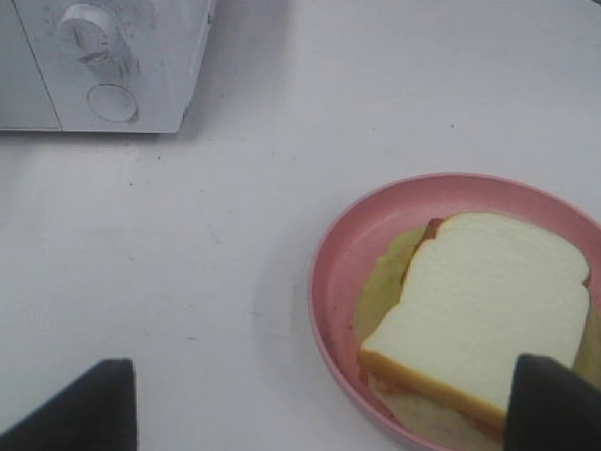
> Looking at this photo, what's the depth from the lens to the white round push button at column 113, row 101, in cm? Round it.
50
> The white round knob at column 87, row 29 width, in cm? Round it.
4
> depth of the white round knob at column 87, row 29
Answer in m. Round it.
0.43
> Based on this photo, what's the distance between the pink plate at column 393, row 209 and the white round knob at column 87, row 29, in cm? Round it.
24
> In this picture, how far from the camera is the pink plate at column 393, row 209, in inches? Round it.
18
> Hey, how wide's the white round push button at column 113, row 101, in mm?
36
